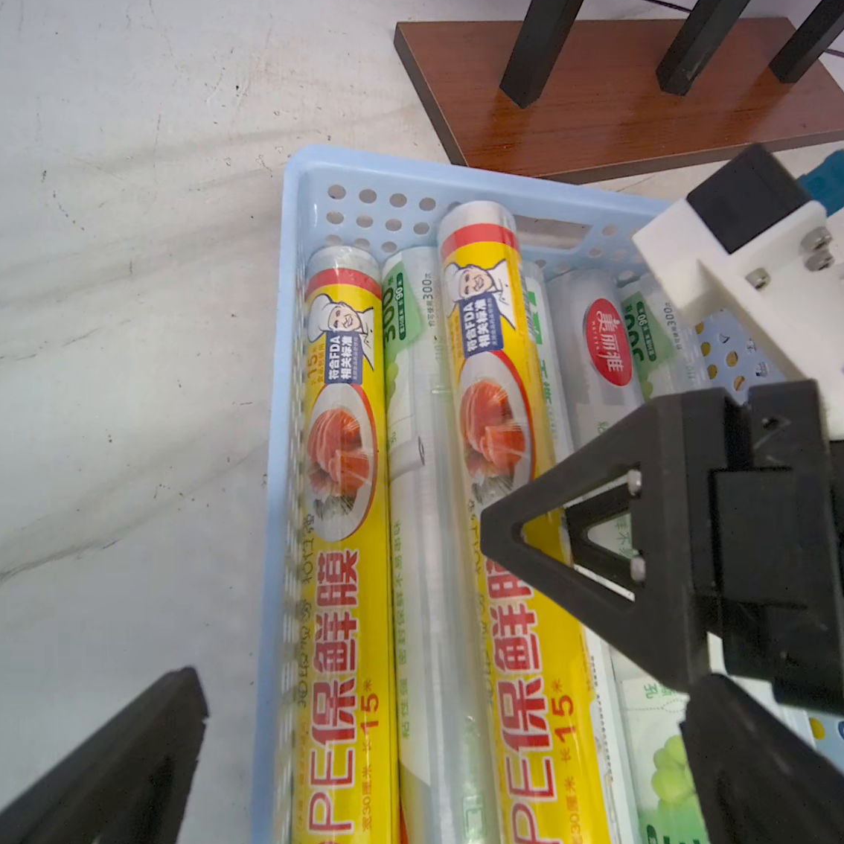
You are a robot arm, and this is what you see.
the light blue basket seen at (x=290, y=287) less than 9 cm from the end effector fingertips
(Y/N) N
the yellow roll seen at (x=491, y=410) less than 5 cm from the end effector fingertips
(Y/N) N
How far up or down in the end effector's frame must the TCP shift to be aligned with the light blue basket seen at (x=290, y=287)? up: 4.1 cm
